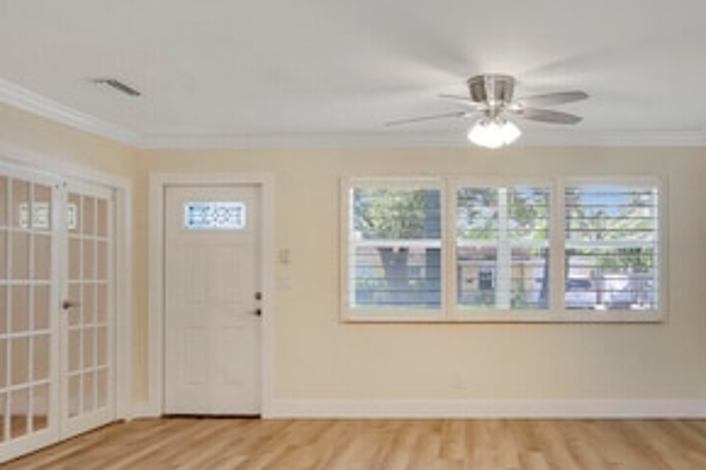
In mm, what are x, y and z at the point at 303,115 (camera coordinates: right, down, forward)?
(-338, -884, 5645)

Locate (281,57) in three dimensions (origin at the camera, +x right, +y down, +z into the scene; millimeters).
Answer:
(-367, -968, 4159)

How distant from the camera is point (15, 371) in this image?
5264 mm

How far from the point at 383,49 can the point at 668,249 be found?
3427 millimetres

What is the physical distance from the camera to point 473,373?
619cm

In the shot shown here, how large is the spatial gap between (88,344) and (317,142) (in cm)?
242

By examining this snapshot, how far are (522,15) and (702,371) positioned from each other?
400 cm

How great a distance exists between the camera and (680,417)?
5863mm

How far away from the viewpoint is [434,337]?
6.27 meters

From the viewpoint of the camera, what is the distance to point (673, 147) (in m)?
6.05

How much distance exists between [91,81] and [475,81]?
2.38 metres

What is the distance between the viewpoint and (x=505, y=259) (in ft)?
20.5

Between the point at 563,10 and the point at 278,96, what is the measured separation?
229 cm

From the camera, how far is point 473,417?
613 centimetres

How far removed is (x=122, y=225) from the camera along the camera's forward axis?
654cm

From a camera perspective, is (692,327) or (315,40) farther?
(692,327)

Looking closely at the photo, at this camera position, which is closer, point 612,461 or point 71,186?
point 612,461

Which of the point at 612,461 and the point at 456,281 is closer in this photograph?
the point at 612,461

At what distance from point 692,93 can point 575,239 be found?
5.82 feet

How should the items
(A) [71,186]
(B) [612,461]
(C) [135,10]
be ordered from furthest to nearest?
(A) [71,186] > (B) [612,461] > (C) [135,10]

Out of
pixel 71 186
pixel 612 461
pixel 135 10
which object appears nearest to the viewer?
pixel 135 10

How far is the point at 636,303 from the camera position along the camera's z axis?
19.9 feet

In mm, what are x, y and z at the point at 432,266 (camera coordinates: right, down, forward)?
(706, 274, 6343)
